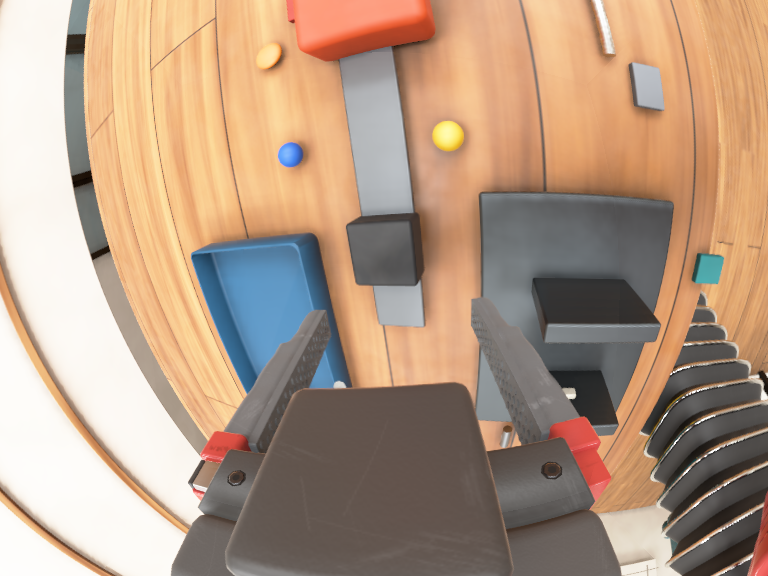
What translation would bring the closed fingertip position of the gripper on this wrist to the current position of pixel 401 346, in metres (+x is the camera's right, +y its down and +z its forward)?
(0.009, 0.041, 0.122)

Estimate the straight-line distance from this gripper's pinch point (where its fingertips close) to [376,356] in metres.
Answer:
0.149

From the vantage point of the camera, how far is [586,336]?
0.144 meters

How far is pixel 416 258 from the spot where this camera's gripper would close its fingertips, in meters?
0.060

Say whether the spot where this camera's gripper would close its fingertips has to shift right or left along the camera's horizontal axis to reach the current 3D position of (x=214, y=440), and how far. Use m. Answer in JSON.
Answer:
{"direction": "left", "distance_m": 0.059}

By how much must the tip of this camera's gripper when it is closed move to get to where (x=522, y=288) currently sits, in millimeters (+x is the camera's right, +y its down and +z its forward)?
(97, -16, 45)

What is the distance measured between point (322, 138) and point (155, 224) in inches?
12.13

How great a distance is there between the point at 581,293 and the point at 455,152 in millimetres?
133

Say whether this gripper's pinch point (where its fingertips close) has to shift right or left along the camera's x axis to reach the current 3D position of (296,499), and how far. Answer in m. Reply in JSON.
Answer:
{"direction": "left", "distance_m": 0.019}

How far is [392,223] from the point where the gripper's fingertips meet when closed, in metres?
0.070

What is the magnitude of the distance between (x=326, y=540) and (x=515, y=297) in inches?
8.80

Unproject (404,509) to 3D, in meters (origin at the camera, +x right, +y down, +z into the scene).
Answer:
(0.002, 0.024, 0.027)

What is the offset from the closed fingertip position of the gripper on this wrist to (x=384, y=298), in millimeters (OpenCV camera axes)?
(-8, -8, 92)

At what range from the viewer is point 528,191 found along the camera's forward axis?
7.28 inches

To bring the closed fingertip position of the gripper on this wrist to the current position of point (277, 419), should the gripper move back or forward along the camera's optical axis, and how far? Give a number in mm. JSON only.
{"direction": "back", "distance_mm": 77}

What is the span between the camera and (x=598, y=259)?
0.599 feet

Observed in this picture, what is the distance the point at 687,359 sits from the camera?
1.297 ft

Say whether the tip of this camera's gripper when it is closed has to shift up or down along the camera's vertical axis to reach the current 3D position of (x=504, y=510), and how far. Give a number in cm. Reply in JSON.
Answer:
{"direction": "down", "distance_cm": 2.4}

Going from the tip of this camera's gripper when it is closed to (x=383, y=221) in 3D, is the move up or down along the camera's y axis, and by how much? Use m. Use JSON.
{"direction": "up", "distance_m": 0.063}

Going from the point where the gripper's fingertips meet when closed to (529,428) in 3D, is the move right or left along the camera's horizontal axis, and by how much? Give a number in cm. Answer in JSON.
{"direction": "right", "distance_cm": 3.5}
